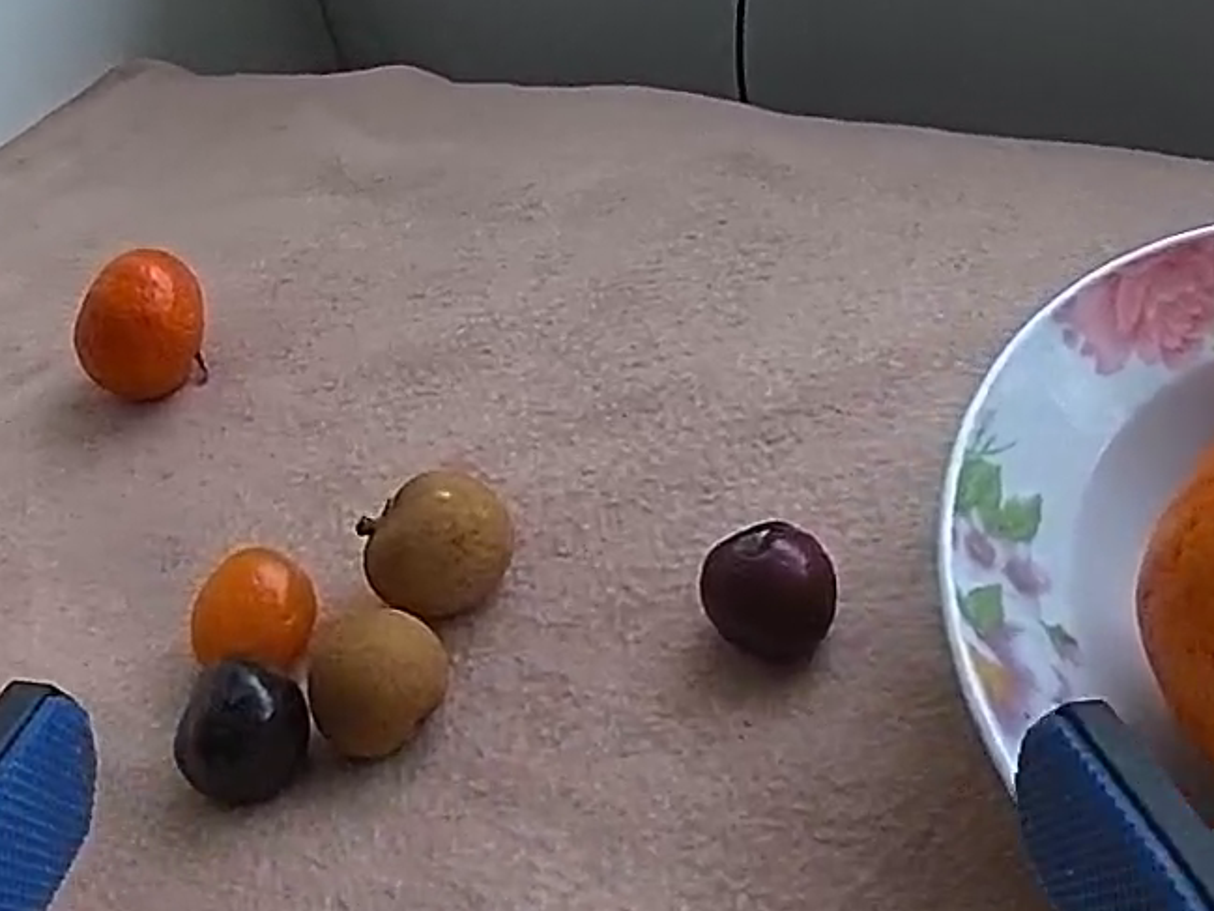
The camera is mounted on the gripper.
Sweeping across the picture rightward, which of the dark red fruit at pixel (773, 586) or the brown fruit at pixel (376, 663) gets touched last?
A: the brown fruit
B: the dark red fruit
B
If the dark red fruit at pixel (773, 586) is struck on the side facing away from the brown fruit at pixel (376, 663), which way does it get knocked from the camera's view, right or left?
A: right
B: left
B
